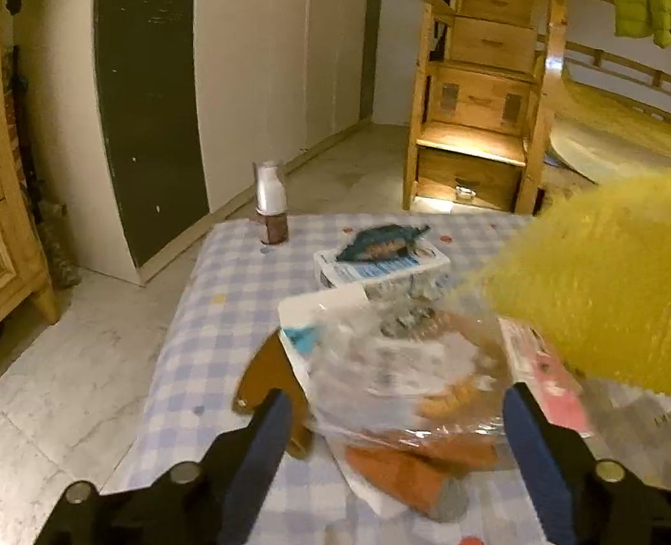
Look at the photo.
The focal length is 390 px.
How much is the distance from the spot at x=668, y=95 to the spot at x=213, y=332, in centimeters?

301.9 cm

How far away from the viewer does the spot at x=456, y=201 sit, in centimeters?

154.7 cm

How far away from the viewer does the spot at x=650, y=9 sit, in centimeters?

78.6 cm

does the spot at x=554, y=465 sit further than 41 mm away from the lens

yes

